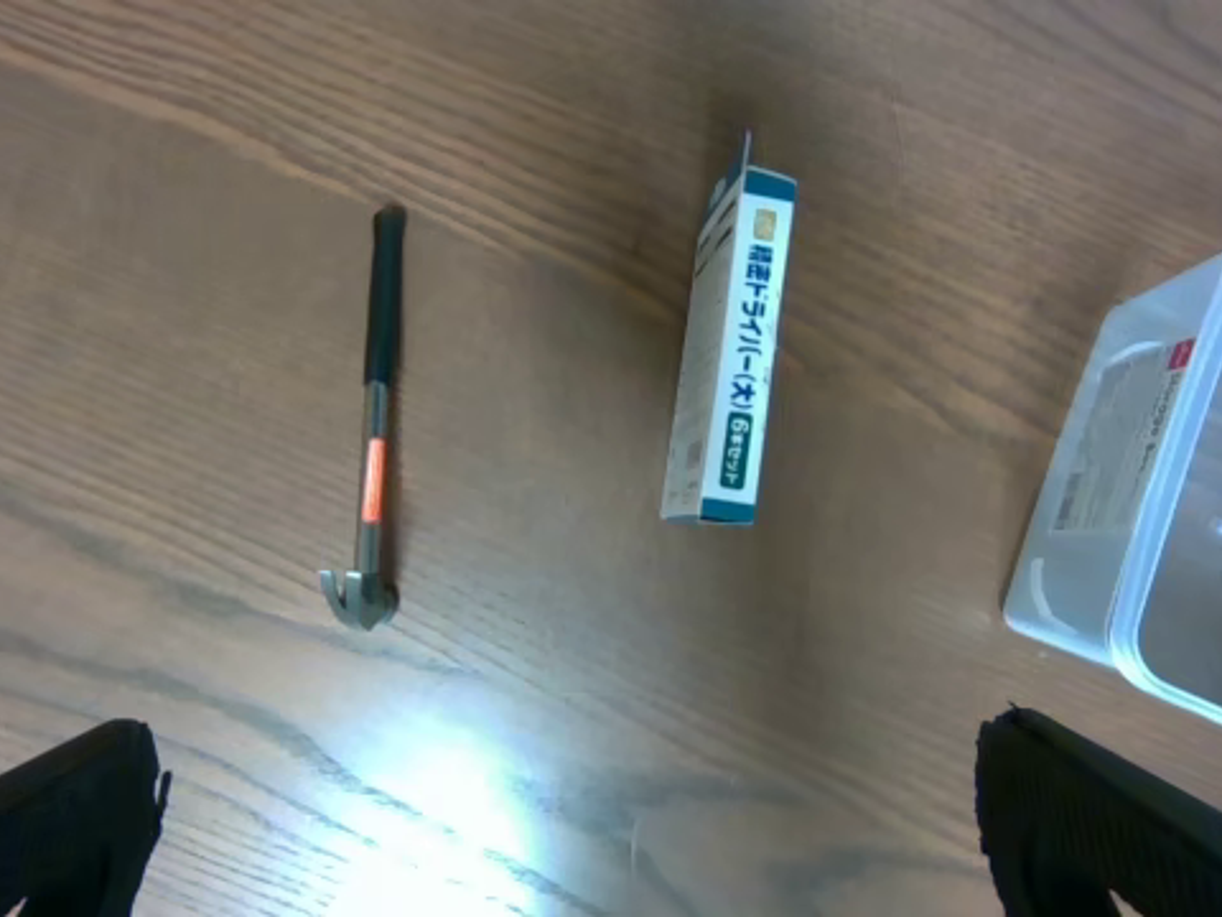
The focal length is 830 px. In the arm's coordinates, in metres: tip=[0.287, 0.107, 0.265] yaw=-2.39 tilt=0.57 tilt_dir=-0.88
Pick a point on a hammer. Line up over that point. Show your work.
Hammer: at (365, 599)
Going straight down, the gripper lands at: (542, 605)
Gap right in the picture ~ -0.069 m
Gap up in the picture ~ 0.004 m
Picture right, in the arm's axes = (cos(yaw), sin(yaw)) = (cos(-2.39), sin(-2.39)) = (-0.731, -0.683)
Picture up, in the arm's axes = (-sin(yaw), cos(yaw)) = (0.683, -0.731)
Move = gap right * picture right + gap up * picture up = -0.069 * (-0.731, -0.683) + 0.004 * (0.683, -0.731) = (0.053, 0.044) m
Goal = tip + move = (0.287, 0.107) + (0.053, 0.044) = (0.340, 0.151) m
Distance to move = sqrt(0.053**2 + 0.044**2) = 0.069 m
Lined up to begin with (within 0.02 m)? 0.069 >= 0.02, so no
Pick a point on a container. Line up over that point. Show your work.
Container: at (1213, 480)
Going straight down, the gripper lands at: (542, 605)
Gap right in the picture ~ 0.315 m
Gap up in the picture ~ 0.059 m
Picture right, in the arm's axes = (cos(yaw), sin(yaw)) = (cos(-2.39), sin(-2.39)) = (-0.731, -0.683)
Picture up, in the arm's axes = (-sin(yaw), cos(yaw)) = (0.683, -0.731)
Move = gap right * picture right + gap up * picture up = 0.315 * (-0.731, -0.683) + 0.059 * (0.683, -0.731) = (-0.190, -0.258) m
Goal = tip + move = (0.287, 0.107) + (-0.190, -0.258) = (0.097, -0.151) m
Distance to move = sqrt((-0.190)**2 + (-0.258)**2) = 0.320 m
Lined up to begin with (within 0.02 m)? 0.320 >= 0.02, so no
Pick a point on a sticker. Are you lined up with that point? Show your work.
Sticker: at (1129, 421)
Going straight down, the gripper lands at: (542, 605)
Gap right in the picture ~ 0.235 m
Gap up in the picture ~ 0.077 m
Picture right, in the arm's axes = (cos(yaw), sin(yaw)) = (cos(-2.39), sin(-2.39)) = (-0.731, -0.683)
Picture up, in the arm's axes = (-sin(yaw), cos(yaw)) = (0.683, -0.731)
Move = gap right * picture right + gap up * picture up = 0.235 * (-0.731, -0.683) + 0.077 * (0.683, -0.731) = (-0.119, -0.217) m
Goal = tip + move = (0.287, 0.107) + (-0.119, -0.217) = (0.168, -0.110) m
Distance to move = sqrt((-0.119)**2 + (-0.217)**2) = 0.247 m
Lined up (within 0.02 m)? 0.247 >= 0.02, so no
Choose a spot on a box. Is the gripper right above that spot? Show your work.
Box: at (726, 370)
Going straight down, the gripper lands at: (542, 605)
Gap right in the picture ~ 0.066 m
Gap up in the picture ~ 0.090 m
Picture right, in the arm's axes = (cos(yaw), sin(yaw)) = (cos(-2.39), sin(-2.39)) = (-0.731, -0.683)
Picture up, in the arm's axes = (-sin(yaw), cos(yaw)) = (0.683, -0.731)
Move = gap right * picture right + gap up * picture up = 0.066 * (-0.731, -0.683) + 0.090 * (0.683, -0.731) = (0.013, -0.111) m
Goal = tip + move = (0.287, 0.107) + (0.013, -0.111) = (0.300, -0.004) m
Distance to move = sqrt(0.013**2 + (-0.111)**2) = 0.112 m
Lined up (within 0.02 m)? 0.112 >= 0.02, so no
